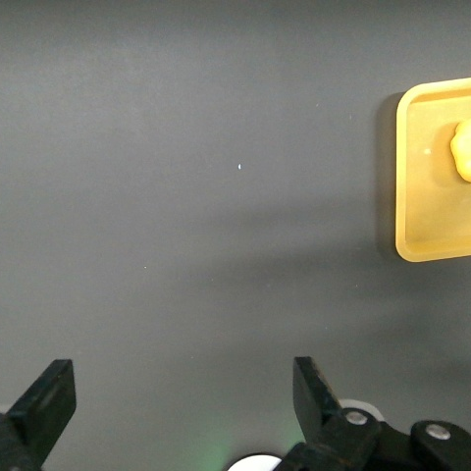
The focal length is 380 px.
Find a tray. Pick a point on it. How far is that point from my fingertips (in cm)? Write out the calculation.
Where the fingertips would meet: at (185, 383), depth: about 16.4 cm
Tray: at (448, 216), depth: about 60.1 cm
Ahead = object depth - fingertip depth = 60.1 - 16.4 = 43.7 cm
Right of the fingertips: about 39.2 cm
Down from the fingertips: about -9.9 cm
Total distance = sqrt(ahead^2 + right^2 + down^2) = sqrt(43.7^2 + 39.2^2 + (-9.9)^2) = 59.5 cm
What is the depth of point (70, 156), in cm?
56.5
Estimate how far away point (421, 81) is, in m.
0.549
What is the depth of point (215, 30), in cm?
52.5
